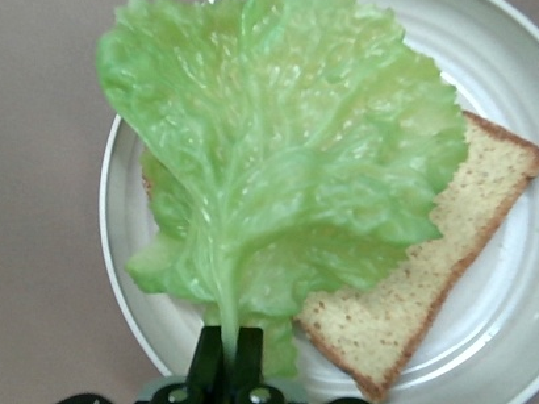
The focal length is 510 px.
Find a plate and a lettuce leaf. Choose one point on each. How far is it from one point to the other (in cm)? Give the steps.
Plate: at (514, 317), depth ≈ 19.6 cm
Lettuce leaf: at (300, 133), depth ≈ 13.8 cm
Offset across the image ≈ 10.9 cm
Depth offset = 19.6 - 13.8 = 5.8 cm
Straight-line distance = √(offset across the image² + depth offset²) = √(10.9² + 5.8²) = 12.3 cm
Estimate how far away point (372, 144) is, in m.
0.145
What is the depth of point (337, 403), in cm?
11.3
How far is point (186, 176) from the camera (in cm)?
13.7
